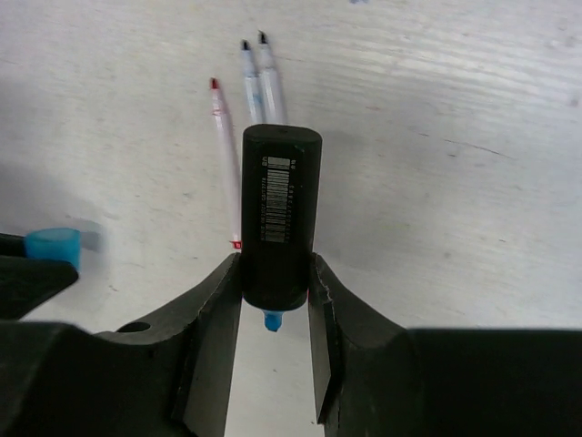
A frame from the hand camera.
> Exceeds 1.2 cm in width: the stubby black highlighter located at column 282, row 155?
yes
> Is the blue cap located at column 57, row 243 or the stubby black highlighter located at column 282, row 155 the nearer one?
the stubby black highlighter
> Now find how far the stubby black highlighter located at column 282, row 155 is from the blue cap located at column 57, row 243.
6.3 in
